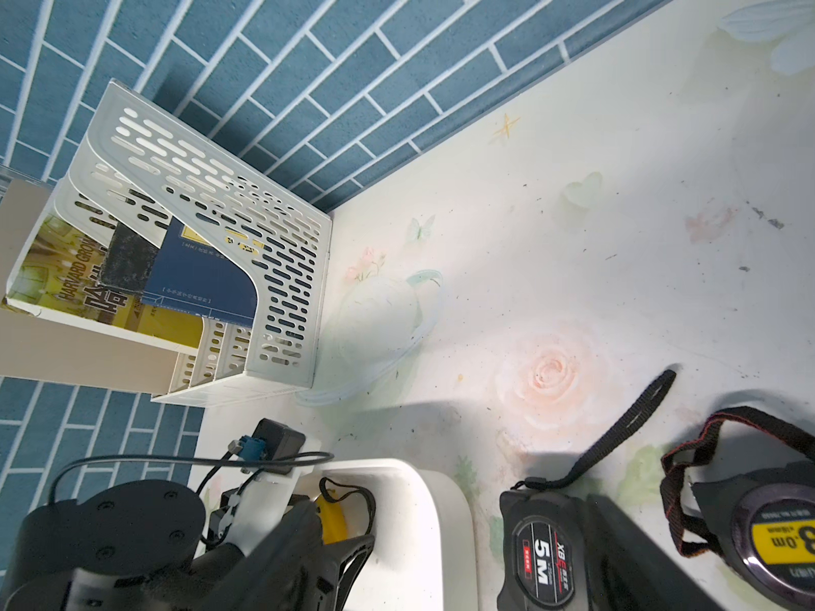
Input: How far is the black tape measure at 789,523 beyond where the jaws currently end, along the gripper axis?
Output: 4.2 cm.
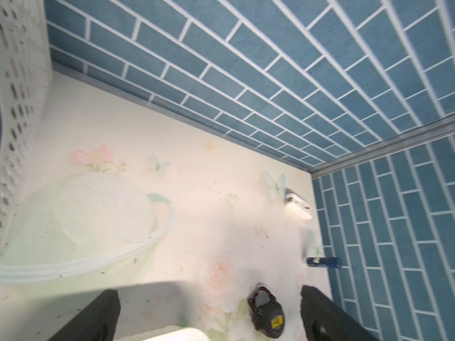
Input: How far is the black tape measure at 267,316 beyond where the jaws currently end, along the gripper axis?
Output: 17.1 cm.
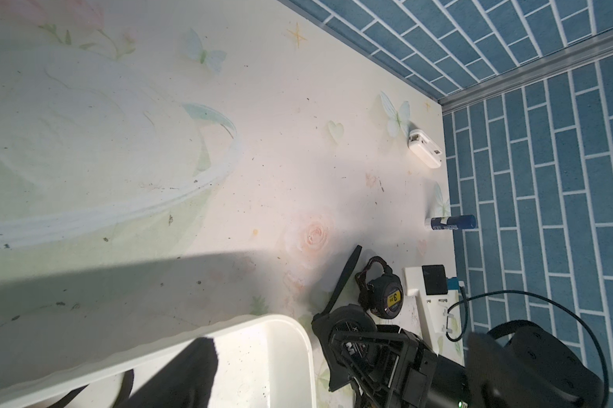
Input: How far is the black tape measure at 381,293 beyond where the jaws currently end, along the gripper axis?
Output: 22.1 cm.
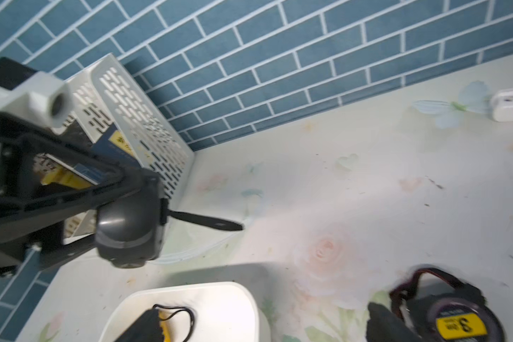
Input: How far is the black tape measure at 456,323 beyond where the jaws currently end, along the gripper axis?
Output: 7.7 cm.
